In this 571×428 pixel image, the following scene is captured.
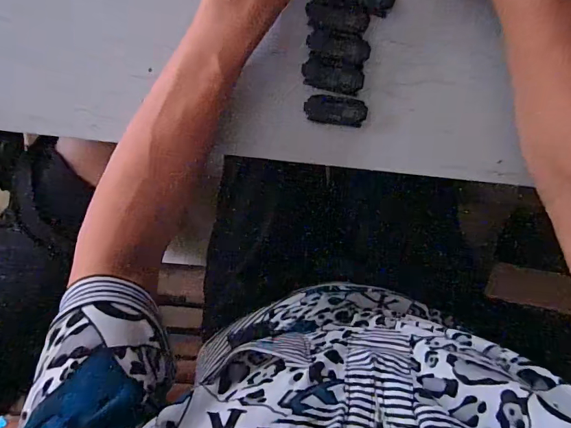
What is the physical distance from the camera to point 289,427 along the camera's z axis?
8.87 inches

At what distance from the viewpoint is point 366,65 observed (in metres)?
0.329

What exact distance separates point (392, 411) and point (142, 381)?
0.148 m

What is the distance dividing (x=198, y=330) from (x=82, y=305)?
26.4 centimetres

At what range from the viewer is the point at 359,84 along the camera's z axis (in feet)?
1.089

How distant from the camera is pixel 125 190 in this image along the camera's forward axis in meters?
0.286

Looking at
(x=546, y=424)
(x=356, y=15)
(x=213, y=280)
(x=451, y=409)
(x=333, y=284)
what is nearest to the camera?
(x=546, y=424)

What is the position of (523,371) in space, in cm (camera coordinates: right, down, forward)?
(16.2, 10.7, 27.3)

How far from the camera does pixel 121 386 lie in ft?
0.737

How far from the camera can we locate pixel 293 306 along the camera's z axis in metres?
0.438

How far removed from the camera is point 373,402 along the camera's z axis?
24.4cm

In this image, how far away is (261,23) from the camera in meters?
0.289

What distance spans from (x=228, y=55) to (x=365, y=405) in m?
0.251

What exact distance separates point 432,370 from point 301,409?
8.8cm

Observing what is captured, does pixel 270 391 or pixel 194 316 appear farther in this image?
pixel 194 316

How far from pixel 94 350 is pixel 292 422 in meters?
0.121

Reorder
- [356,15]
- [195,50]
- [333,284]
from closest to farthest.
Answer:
[195,50]
[356,15]
[333,284]

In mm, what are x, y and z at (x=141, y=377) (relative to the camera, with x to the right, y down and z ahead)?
(-85, 97, 237)

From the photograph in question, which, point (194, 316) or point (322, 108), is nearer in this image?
point (322, 108)

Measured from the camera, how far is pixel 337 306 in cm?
41.6

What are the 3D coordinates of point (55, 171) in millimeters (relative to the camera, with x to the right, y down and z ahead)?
(-258, -47, 451)

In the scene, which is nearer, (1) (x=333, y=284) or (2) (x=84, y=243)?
(2) (x=84, y=243)

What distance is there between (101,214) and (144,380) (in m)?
0.122
